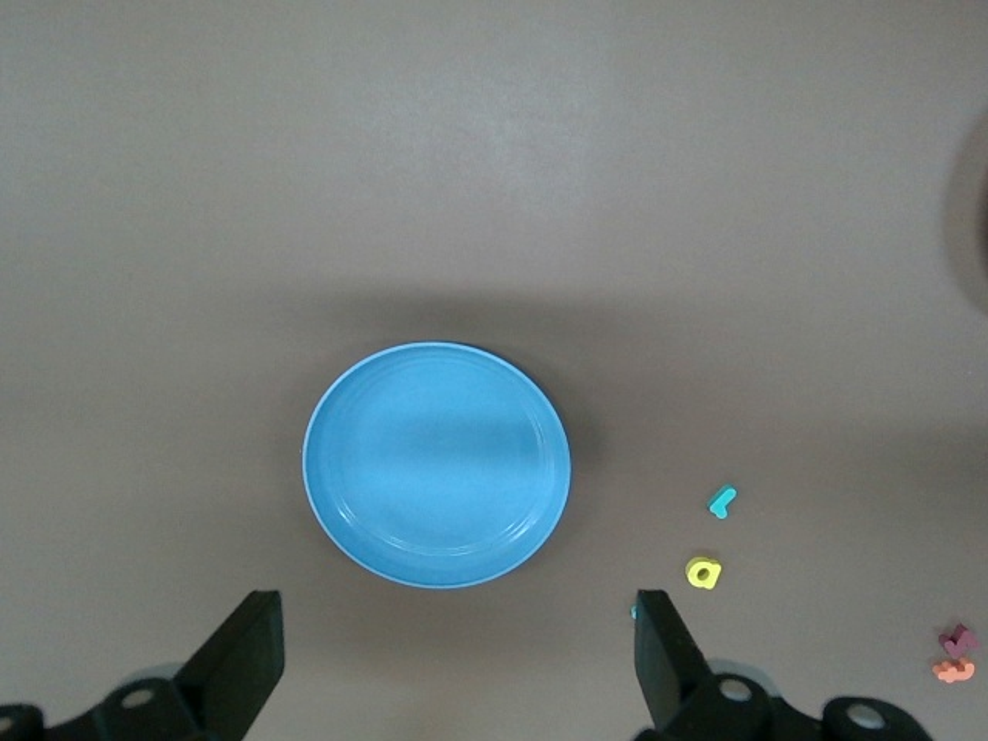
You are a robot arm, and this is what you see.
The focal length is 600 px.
(1) What lateral correction lines the TCP up with the blue plate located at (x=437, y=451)? (Unit: centimeters) Answer in JSON. Use signs: + is left.
Solution: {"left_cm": 3.7}
(2) How far ahead of the fingertips is the blue plate, measured along the gripper's pointing direction? (Unit: centimeters) Answer in JSON.
Solution: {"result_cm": 29.7}
